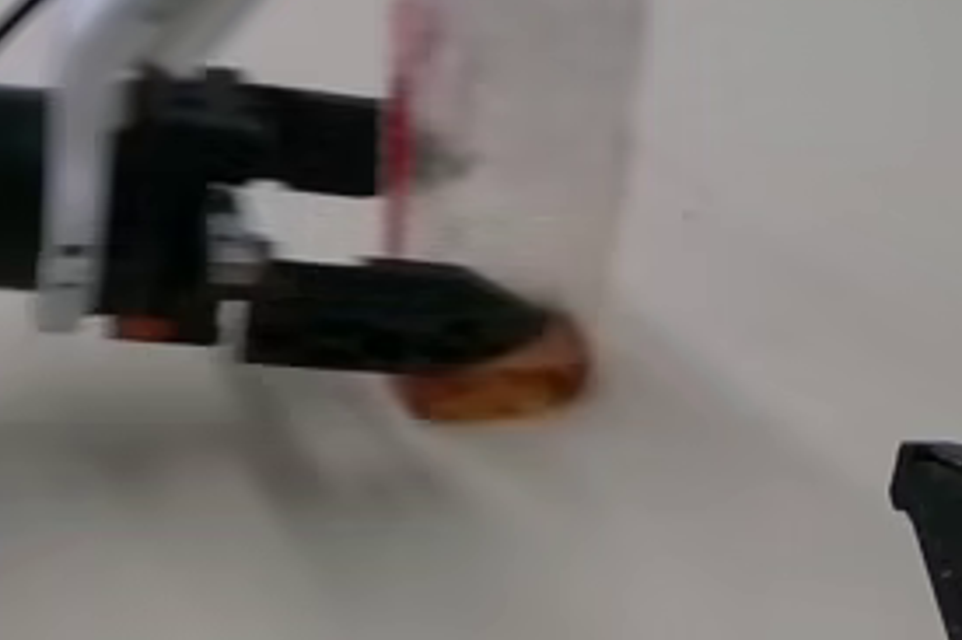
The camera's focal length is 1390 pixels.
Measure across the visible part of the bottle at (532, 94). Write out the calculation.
Real span ≈ 5.7 cm
Edge pixels: (395, 86), (632, 100)
Apparent span = √((632 − 395)² + (100 − 86)²) = 237 px
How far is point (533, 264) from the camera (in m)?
0.351
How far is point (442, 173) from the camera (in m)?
0.340
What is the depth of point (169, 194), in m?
0.321
